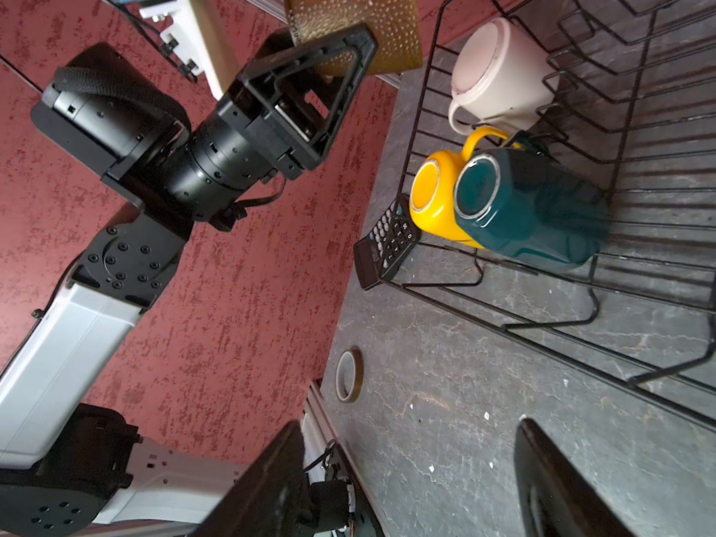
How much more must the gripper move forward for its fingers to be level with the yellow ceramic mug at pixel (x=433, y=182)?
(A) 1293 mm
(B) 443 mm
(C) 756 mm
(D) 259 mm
D
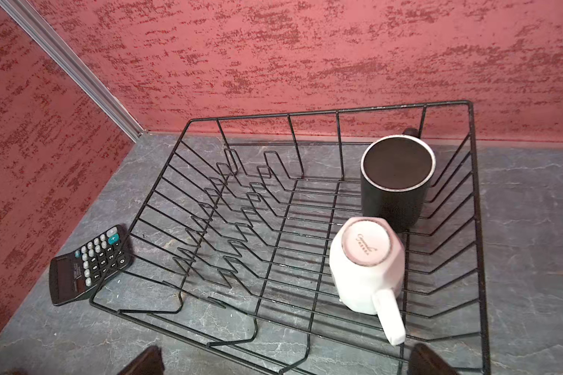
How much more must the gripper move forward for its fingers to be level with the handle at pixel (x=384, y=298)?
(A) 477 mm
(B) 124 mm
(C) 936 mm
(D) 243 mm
B
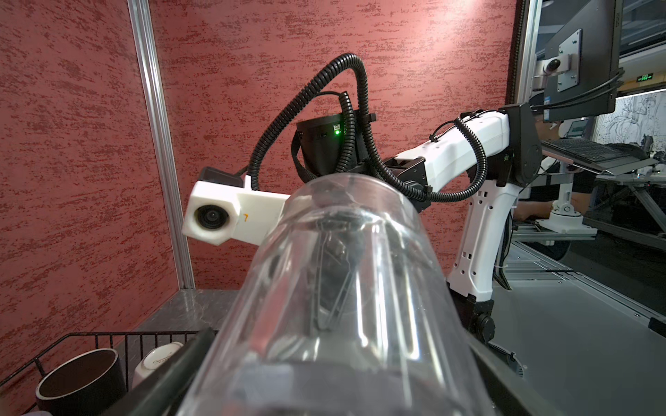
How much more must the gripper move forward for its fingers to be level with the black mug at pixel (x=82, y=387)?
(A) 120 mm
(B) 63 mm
A
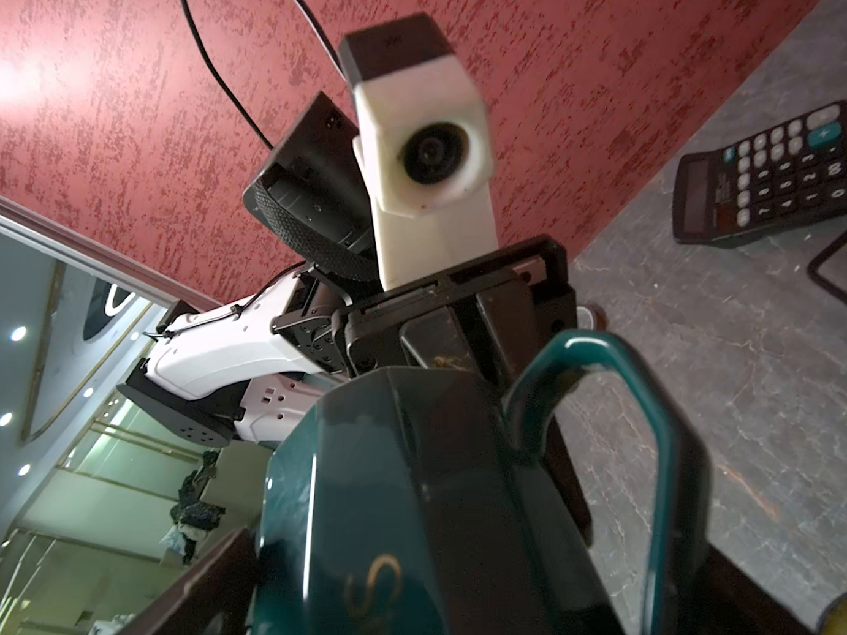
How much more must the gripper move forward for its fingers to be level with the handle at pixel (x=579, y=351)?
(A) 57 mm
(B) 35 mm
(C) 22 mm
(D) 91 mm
C
